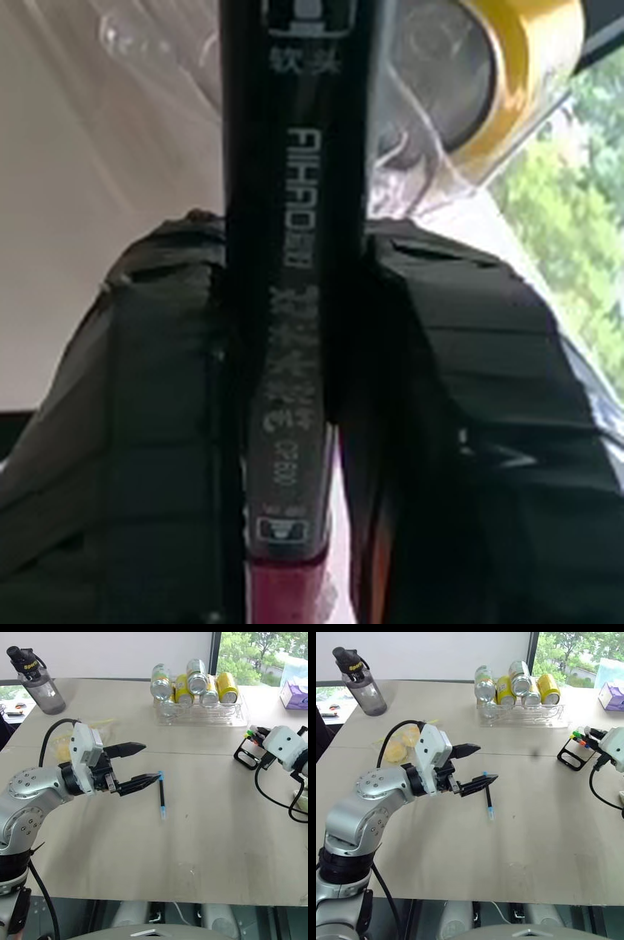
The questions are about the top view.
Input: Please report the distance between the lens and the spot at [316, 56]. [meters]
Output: 0.072 meters.
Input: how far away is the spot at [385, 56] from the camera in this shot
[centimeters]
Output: 7.4 centimeters.
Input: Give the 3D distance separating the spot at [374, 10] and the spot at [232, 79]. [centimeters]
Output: 1.0 centimeters.
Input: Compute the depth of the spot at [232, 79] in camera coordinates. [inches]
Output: 2.9 inches.
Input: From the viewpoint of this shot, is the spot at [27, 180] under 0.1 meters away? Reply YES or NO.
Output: NO.
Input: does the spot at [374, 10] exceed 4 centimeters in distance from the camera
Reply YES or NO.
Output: YES.
